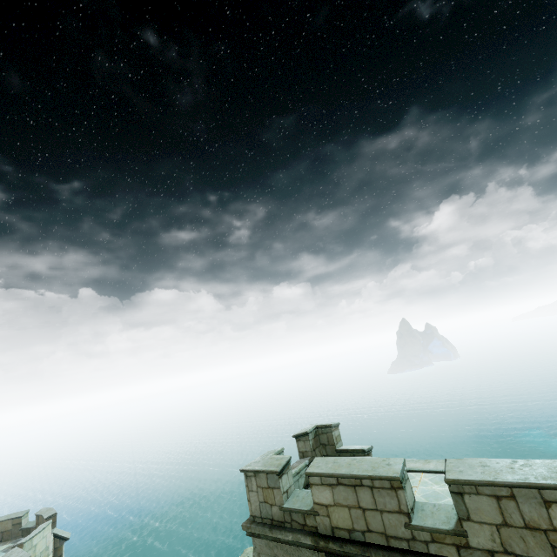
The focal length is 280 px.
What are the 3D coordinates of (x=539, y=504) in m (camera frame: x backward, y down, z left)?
(-4.35, 3.53, -4.07)

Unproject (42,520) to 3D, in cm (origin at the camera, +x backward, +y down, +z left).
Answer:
(-1989, 1725, 1688)

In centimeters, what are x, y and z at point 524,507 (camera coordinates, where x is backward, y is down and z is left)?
(-444, 365, -392)

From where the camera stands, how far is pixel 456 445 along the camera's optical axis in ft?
259

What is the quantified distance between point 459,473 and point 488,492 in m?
0.46

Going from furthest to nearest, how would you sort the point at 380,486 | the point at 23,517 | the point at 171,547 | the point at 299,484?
the point at 171,547 > the point at 23,517 > the point at 299,484 > the point at 380,486

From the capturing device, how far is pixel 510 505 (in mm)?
4531

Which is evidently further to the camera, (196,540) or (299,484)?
(196,540)

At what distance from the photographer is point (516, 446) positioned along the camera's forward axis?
6272 centimetres

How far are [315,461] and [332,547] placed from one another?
5.11ft

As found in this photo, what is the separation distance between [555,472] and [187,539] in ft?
242

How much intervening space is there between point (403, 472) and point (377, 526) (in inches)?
46.7

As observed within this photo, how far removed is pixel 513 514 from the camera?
4504 millimetres

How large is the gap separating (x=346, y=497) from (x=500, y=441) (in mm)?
87449

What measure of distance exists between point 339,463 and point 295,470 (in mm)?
2817

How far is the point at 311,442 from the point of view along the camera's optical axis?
9617 mm

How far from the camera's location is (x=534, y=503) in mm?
4379

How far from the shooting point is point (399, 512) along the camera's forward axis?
214 inches

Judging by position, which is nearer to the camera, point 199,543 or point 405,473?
point 405,473

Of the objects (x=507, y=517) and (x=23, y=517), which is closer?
(x=507, y=517)

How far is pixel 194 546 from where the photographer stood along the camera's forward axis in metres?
54.2

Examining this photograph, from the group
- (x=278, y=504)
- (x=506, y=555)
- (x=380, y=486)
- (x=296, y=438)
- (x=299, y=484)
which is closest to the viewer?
(x=506, y=555)

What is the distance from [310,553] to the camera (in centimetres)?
636
